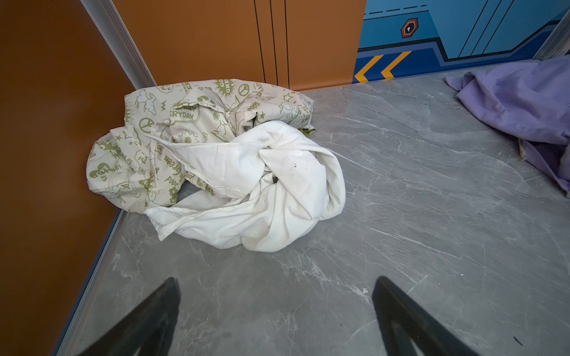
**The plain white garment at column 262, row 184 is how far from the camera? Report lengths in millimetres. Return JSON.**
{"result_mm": 307}

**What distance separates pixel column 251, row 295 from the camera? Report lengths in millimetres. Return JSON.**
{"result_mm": 285}

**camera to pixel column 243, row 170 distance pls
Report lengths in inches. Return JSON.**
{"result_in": 11.2}

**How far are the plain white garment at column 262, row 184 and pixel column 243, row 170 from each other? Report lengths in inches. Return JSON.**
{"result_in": 1.6}

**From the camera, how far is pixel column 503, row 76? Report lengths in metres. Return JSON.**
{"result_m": 0.532}

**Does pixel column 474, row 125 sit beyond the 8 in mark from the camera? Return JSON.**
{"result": true}

